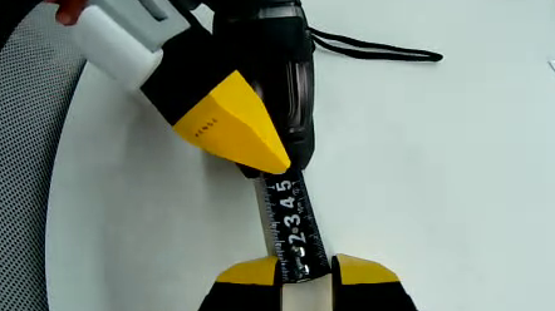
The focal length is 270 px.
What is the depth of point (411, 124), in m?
0.174
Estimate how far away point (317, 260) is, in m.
0.113
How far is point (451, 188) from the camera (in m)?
0.148
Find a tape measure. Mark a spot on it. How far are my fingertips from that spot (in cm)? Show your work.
Where the fingertips would meet: at (316, 253), depth: about 12.5 cm
Tape measure: at (293, 230), depth: about 12.2 cm
Forward = object depth - fingertip depth = 12.2 - 12.5 = -0.3 cm
Right of the fingertips: about -1.2 cm
Down from the fingertips: about -1.5 cm
Straight-line distance = sqrt(forward^2 + right^2 + down^2) = sqrt((-0.3)^2 + (-1.2)^2 + (-1.5)^2) = 1.9 cm
